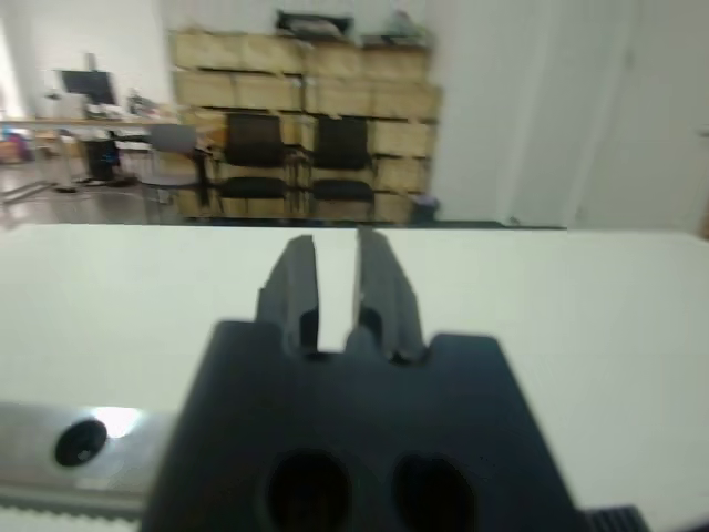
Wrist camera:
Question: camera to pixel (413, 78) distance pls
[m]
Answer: 2.40 m

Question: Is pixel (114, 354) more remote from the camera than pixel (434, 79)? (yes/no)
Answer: no

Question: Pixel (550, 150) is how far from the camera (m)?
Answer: 2.50 m

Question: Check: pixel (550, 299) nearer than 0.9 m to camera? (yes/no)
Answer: yes

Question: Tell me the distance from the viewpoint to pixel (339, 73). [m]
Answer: 2.36 m

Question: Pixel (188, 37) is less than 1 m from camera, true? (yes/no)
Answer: no

